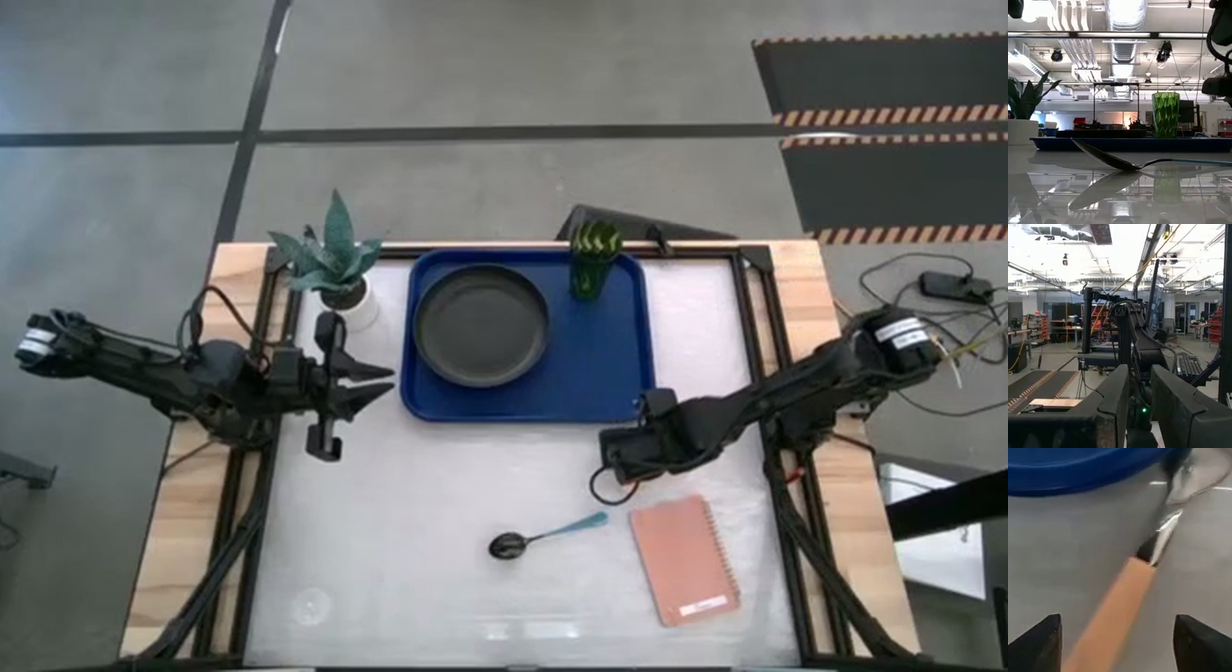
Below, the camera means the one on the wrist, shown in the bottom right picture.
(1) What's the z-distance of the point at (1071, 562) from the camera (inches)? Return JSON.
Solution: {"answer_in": 5.1}
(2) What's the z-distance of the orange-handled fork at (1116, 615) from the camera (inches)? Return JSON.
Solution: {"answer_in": 4.8}
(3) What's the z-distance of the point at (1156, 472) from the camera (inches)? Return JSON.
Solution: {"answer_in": 5.0}
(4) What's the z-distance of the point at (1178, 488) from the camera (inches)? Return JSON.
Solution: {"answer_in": 4.9}
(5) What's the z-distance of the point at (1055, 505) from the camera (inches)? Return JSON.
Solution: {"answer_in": 5.1}
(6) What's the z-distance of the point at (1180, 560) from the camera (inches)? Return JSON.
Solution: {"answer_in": 5.0}
